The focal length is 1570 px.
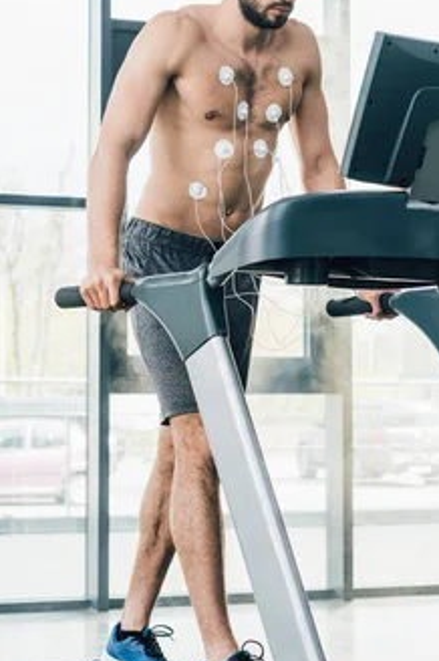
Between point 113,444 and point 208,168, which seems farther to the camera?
point 113,444

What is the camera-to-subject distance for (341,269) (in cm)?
249

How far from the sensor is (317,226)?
226 centimetres

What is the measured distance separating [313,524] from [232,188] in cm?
256

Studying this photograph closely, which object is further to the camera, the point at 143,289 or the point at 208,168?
the point at 208,168

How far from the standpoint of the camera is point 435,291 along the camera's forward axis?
9.02 feet

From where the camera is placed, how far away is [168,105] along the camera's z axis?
3.04m

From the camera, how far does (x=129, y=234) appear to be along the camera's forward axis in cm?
312

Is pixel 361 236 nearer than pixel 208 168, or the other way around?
pixel 361 236

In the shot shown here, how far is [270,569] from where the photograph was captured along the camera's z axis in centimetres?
231

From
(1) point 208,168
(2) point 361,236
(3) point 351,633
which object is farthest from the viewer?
(3) point 351,633

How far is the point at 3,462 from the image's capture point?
206 inches

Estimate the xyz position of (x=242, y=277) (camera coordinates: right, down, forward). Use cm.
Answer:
(4, -10, 297)

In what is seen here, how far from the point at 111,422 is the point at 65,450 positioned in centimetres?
19

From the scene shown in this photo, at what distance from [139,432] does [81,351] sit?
13.1 inches

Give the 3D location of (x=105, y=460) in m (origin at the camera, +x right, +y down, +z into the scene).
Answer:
(-0.37, 0.43, 5.19)

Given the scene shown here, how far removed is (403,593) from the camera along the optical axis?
545cm

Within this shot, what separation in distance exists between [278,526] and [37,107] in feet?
10.4

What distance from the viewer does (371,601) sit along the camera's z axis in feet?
17.4

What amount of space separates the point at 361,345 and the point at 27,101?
1.42 metres

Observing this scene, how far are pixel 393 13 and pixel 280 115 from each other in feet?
8.70

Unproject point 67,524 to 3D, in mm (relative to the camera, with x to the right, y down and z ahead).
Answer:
(-503, 643, 5247)

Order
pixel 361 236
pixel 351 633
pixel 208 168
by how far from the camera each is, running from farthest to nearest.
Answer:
1. pixel 351 633
2. pixel 208 168
3. pixel 361 236
